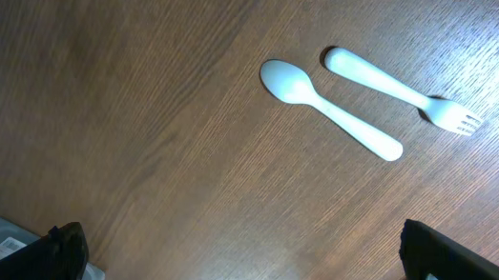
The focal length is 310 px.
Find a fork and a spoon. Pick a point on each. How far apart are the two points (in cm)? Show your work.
Fork: pixel (449, 116), depth ≈ 27.7 cm
Spoon: pixel (286, 80), depth ≈ 28.2 cm
Gap in the image plane ≈ 15.1 cm
Depth gap = 28.2 − 27.7 = 0.5 cm
Straight-line distance = √(gap in the image plane² + depth gap²) = √(15.1² + 0.5²) = 15.1 cm
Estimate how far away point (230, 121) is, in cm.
31.2
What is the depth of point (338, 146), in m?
0.309
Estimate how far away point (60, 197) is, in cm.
36.9
